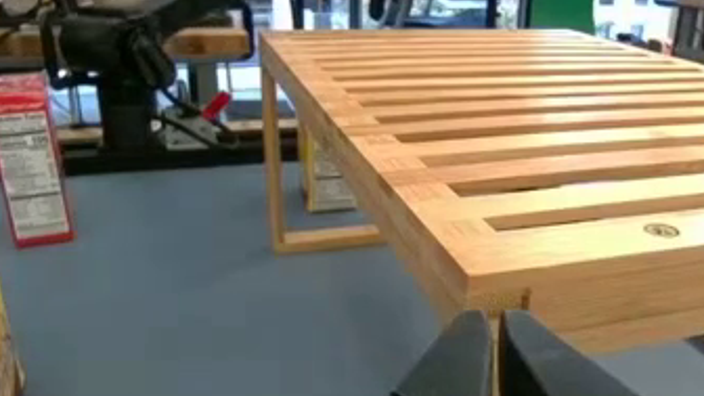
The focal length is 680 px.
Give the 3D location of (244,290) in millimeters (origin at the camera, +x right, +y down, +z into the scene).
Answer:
(-75, 66, 493)

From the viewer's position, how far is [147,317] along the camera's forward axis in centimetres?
45.7

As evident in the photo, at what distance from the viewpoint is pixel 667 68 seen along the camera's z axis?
1.229 feet

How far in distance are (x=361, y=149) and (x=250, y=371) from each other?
0.751 ft

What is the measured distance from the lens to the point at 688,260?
146 millimetres

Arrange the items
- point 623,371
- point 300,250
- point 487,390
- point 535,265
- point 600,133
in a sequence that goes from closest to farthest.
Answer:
point 487,390 < point 535,265 < point 600,133 < point 623,371 < point 300,250

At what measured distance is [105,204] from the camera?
26.37 inches

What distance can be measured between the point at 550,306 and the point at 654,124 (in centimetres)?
13.4

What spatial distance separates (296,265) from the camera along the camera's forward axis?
0.534 m

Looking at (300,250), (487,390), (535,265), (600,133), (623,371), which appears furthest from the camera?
(300,250)

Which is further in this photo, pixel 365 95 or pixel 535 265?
pixel 365 95

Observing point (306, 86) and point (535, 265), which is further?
point (306, 86)

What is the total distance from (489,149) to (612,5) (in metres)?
4.018

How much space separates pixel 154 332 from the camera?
0.439 m

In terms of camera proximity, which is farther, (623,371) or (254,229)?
(254,229)

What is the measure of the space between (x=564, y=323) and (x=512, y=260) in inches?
0.79

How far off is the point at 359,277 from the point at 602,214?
350 millimetres

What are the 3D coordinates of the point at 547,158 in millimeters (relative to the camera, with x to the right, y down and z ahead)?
(60, -12, 204)

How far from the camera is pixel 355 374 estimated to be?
385 millimetres

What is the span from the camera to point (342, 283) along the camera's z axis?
1.635 feet

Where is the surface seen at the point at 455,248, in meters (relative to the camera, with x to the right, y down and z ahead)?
(0.023, 0.011, 0.148)

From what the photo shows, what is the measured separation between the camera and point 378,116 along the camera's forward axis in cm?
24.6

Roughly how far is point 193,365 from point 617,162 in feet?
0.929
